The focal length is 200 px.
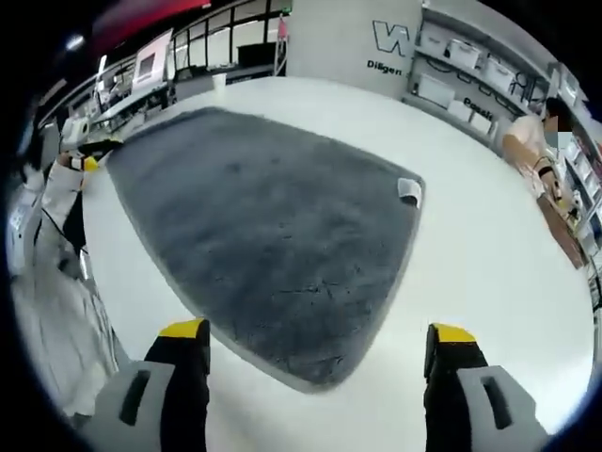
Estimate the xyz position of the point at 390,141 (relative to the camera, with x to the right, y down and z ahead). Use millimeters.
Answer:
(167, -197, 368)

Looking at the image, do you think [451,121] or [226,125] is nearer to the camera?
[226,125]

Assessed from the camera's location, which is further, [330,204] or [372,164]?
[372,164]

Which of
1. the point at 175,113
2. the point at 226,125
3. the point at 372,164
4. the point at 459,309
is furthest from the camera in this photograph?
the point at 175,113

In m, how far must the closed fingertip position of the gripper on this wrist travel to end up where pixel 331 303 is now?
0.021

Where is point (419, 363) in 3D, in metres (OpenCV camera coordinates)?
(0.089, 0.107, 0.122)

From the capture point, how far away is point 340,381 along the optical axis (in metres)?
0.113

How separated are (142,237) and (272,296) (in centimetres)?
17.3

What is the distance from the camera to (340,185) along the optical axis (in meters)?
0.242

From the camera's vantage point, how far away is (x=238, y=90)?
639 millimetres

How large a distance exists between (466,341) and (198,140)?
452 millimetres

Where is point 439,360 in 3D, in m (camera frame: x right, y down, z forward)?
(0.058, 0.057, 0.063)

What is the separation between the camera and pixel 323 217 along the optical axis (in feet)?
0.673

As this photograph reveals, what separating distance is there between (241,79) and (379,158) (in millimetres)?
2601

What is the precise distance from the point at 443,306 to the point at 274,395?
16.9cm

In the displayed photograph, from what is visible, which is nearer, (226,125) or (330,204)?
(330,204)

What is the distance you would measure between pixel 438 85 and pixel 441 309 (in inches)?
91.08

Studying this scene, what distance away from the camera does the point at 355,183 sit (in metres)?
0.248

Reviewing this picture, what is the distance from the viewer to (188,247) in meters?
0.167

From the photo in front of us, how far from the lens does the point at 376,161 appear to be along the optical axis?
0.292 metres

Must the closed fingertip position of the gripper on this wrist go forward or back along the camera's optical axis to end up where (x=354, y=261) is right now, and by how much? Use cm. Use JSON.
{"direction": "forward", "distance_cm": 4.8}

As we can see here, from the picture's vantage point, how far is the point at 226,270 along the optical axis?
6.21 inches

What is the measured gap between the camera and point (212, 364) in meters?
0.110

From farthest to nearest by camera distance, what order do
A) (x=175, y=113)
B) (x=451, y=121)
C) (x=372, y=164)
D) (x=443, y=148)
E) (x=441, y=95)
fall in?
(x=451, y=121) → (x=441, y=95) → (x=175, y=113) → (x=443, y=148) → (x=372, y=164)

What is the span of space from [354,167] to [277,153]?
117mm

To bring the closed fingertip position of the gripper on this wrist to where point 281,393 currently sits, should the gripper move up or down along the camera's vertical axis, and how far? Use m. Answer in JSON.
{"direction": "down", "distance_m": 0.056}

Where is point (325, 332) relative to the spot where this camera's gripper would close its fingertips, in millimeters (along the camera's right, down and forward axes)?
(-1, 18, 6)
